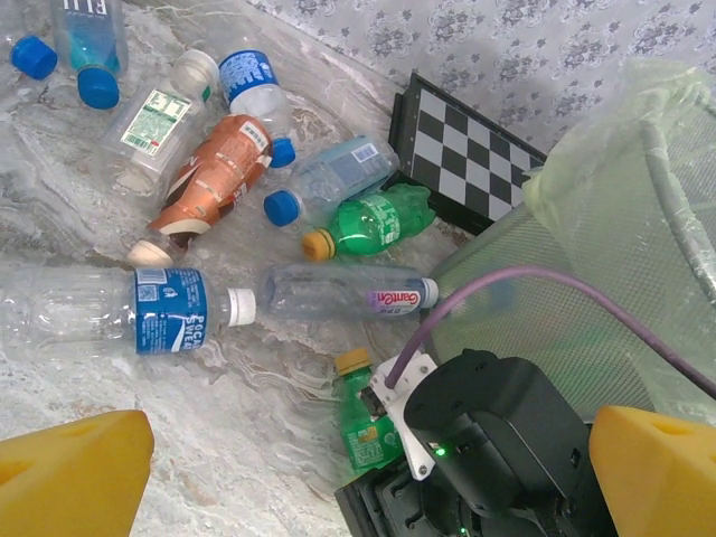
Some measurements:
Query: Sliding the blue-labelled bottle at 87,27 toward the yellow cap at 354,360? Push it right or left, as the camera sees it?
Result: Right.
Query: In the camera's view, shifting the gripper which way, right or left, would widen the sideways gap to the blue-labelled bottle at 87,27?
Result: Right.
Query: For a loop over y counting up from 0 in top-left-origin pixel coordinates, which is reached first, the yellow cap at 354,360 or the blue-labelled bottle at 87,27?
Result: The blue-labelled bottle.
